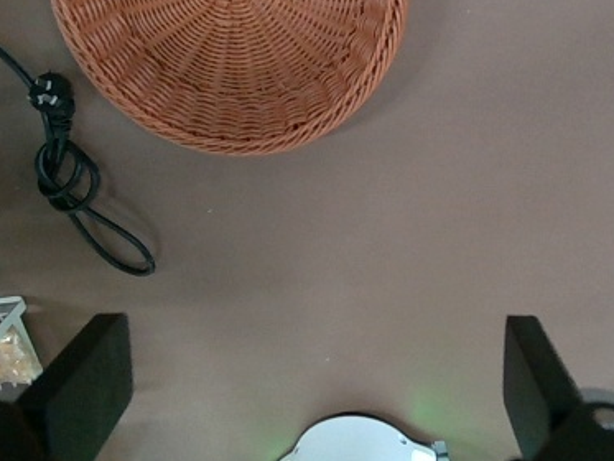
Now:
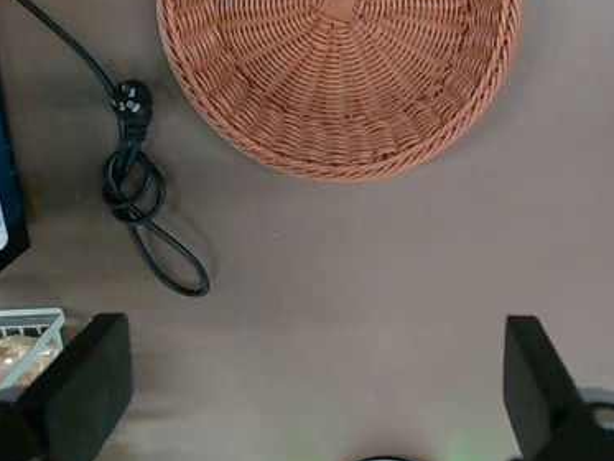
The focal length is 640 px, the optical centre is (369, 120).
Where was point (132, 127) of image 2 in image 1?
[55, 119]
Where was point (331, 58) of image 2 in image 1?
[235, 33]
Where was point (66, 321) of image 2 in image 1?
[27, 308]
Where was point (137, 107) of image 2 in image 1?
[54, 100]
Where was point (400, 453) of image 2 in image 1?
[363, 408]
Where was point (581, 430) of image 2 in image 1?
on the gripper
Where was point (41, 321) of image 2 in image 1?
[3, 310]
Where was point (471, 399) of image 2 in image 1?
[424, 353]
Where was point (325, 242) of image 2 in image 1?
[260, 214]
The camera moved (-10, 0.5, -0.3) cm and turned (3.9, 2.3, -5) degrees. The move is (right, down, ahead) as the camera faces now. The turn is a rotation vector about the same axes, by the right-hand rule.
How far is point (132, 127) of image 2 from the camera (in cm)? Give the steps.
Match in image 1: (55, 119)
Lens distortion: small
Corrected for the turn = (55, 119) rotated by (-3.9, -2.3, 5) degrees = (22, 134)
Parallax in x = 22 − 132 = -110 px
Pixels from centre = 22 − 369 = -347 px
Depth = (focal length × move right − pixels from centre × move ahead) / parallax = (640 × (-10) − (-347) × (-0.3)) / (-110) = (-6400 − 104.1) / (-110) = -6504.1 / (-110) = 59.1 cm
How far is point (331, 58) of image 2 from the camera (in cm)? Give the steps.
Match in image 1: (235, 33)
Lens distortion: small
Corrected for the turn = (235, 33) rotated by (-3.9, -2.3, 5) degrees = (215, 64)
Parallax in x = 215 − 331 = -116 px
Pixels from centre = 215 − 369 = -154 px
Depth = (focal length × move right − pixels from centre × move ahead) / parallax = (640 × (-10) − (-154) × (-0.3)) / (-116) = (-6400 − 46.2) / (-116) = -6446.2 / (-116) = 55.6 cm
